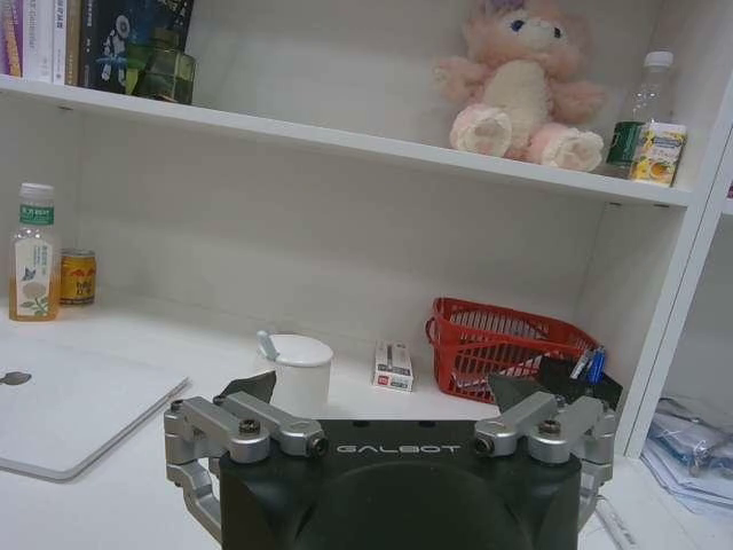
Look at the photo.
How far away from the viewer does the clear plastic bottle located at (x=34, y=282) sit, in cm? ~66.0 cm
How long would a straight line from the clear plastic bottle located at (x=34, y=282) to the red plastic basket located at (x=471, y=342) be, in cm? ~65.1 cm
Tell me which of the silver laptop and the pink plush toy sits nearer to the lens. The silver laptop
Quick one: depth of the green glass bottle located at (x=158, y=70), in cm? ~68.4 cm
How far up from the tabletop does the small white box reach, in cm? ~2.4 cm
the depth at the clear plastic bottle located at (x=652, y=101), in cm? ~59.5 cm
